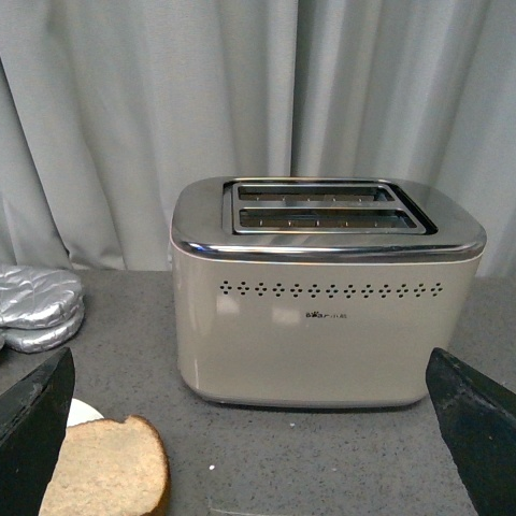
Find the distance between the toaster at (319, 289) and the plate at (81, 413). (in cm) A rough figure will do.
25cm.
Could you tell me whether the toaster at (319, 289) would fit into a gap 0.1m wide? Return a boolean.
False
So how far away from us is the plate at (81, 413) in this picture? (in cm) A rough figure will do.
40cm.
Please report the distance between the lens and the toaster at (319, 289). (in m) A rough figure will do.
0.33m.
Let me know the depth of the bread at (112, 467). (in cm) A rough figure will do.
33cm.
